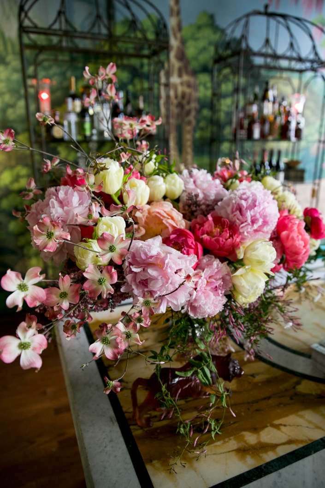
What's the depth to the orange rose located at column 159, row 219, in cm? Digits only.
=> 106.5
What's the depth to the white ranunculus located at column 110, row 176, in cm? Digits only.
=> 100.9
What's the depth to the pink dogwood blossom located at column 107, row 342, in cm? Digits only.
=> 86.7
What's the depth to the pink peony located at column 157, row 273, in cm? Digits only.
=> 91.8
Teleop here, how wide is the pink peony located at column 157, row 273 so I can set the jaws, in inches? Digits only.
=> 5.0
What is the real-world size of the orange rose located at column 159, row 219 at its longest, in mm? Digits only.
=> 106
